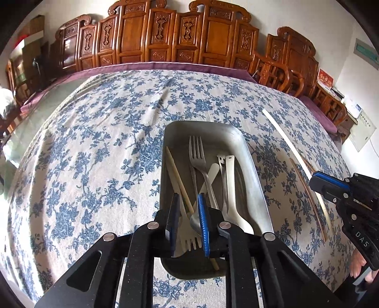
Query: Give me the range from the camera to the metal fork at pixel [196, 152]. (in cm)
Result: roughly 24.3 centimeters
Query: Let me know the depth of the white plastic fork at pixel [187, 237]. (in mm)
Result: roughly 153 millimeters
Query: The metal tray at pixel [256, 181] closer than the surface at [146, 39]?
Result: yes
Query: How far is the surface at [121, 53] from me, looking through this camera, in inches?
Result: roughly 34.8 inches
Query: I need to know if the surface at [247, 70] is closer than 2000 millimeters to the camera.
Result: yes
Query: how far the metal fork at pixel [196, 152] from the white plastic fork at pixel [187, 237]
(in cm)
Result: roughly 13.8 centimeters
